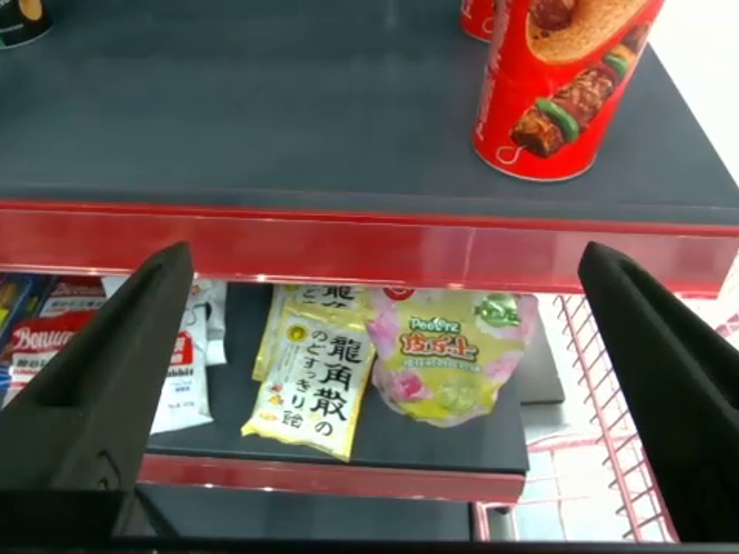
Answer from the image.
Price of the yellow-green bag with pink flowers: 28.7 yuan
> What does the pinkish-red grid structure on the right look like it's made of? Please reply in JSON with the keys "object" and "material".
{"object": "pinkish-red grid structure", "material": "metal wire"}
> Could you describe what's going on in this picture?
A dark gripper with two spread fingers is facing a store-style display with dark shelves and red front edges. Red cylindrical containers with pictures of food stand on the upper shelf, while colorful snack or candy bags lie on the shelf below. A pinkish-red wire structure is visible on the right.
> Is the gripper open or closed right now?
Open
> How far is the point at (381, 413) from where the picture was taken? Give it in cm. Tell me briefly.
Roughly 61.7 centimeters.
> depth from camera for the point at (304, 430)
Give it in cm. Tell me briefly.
58.5 centimeters from the camera.
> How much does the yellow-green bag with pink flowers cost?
The yellow-green bag with pink flowers costs 28.7 yuan.
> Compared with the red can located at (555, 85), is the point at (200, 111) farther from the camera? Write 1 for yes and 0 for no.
1
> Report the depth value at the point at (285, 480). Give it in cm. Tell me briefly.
60.2 centimeters from the camera.
